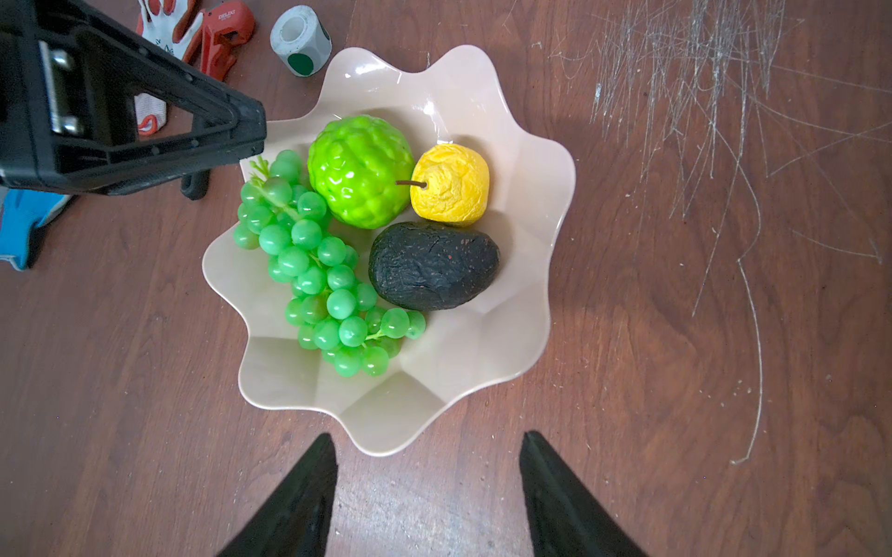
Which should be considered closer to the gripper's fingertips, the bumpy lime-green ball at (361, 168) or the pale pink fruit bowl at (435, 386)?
pale pink fruit bowl

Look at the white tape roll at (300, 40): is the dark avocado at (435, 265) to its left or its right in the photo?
right

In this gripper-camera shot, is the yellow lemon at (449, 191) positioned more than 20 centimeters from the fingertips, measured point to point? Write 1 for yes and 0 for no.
0

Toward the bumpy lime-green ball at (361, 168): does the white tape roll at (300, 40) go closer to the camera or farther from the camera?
closer

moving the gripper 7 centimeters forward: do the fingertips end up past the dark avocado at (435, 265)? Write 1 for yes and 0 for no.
0

